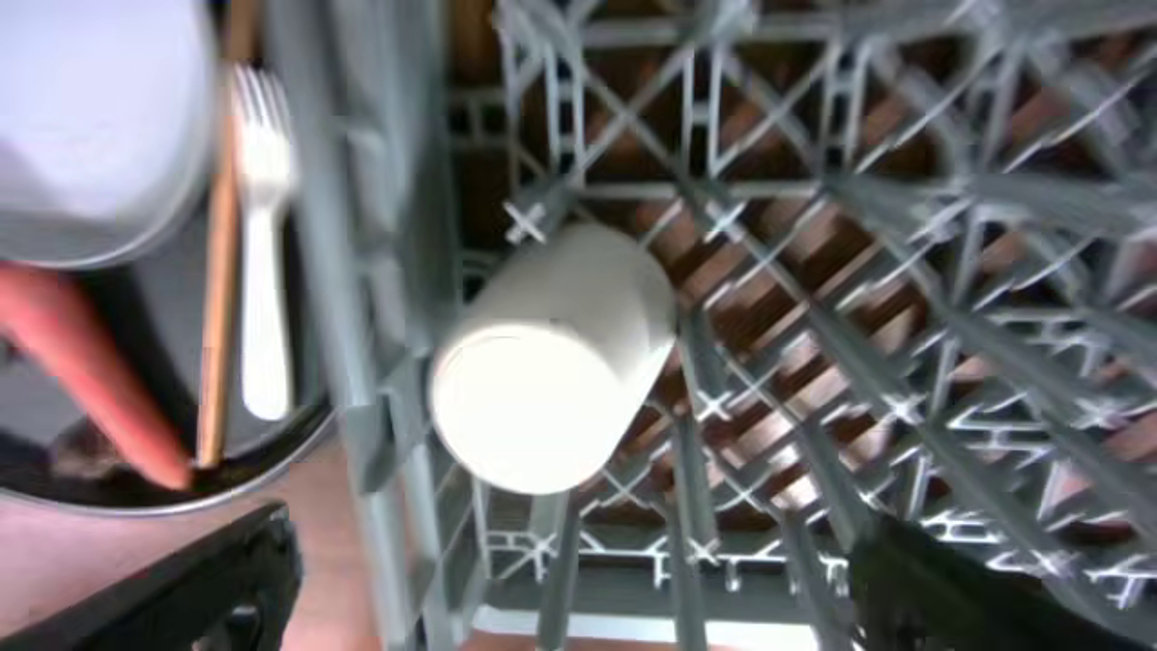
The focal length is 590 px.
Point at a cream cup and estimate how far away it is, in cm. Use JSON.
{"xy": [545, 364], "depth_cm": 15.8}
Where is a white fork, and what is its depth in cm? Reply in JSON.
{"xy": [264, 255], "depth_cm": 25.8}
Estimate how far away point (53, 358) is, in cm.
26.7
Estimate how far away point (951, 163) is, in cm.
21.5
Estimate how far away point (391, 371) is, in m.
0.192
